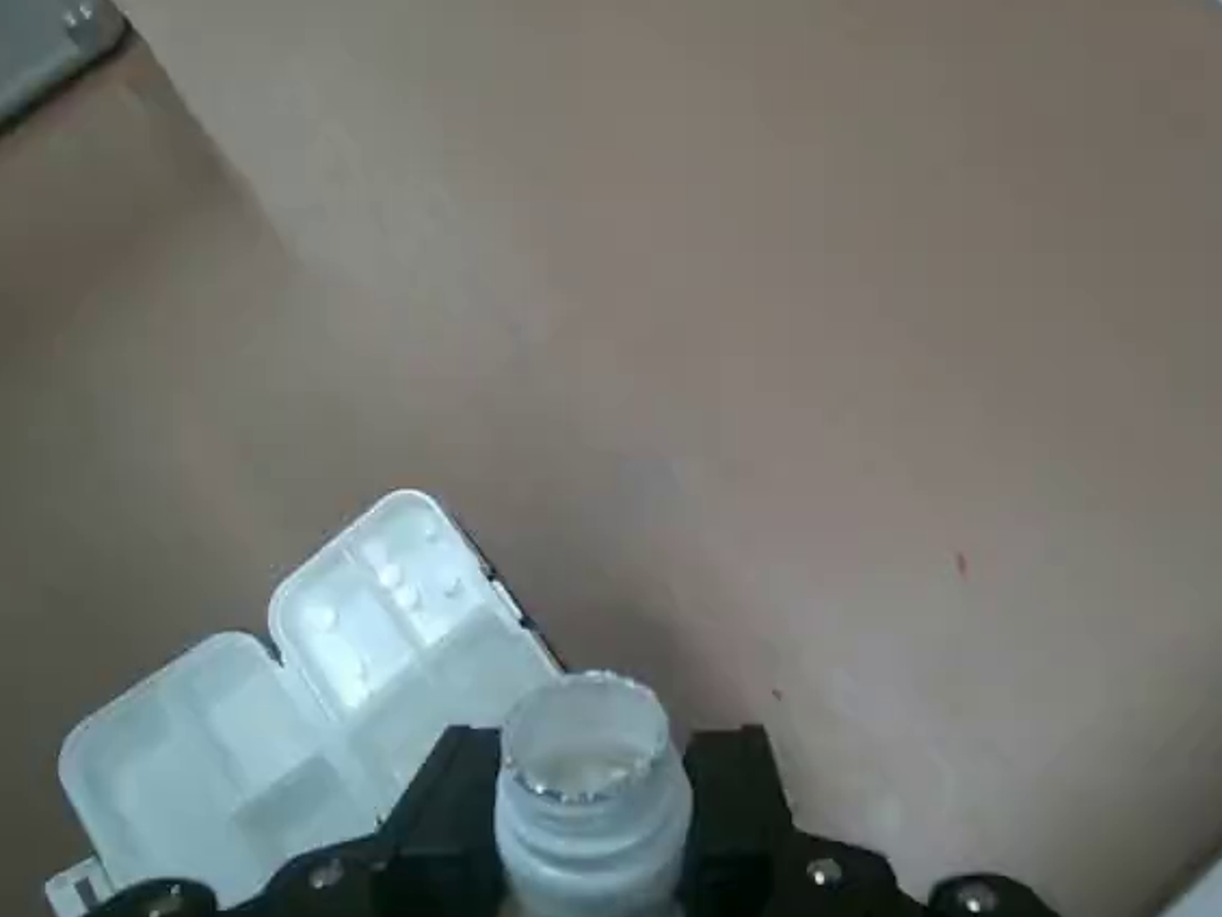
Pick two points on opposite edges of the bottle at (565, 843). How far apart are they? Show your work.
Real size ≈ 2.6 cm
Edges: (498, 843), (684, 843)
Apparent size = 684 − 498 = 186 px
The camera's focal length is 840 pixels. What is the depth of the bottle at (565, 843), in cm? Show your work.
Depth = focal length × real size ÷ apparent size = 840 × 2.6 ÷ 186 = 11.7 cm
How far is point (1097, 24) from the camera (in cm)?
32.9
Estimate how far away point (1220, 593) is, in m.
0.279
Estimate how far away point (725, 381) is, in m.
0.310
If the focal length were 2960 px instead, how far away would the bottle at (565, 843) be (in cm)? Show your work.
Depth = focal length × real size ÷ apparent size = 2960 × 2.6 ÷ 186 = 41.4 cm
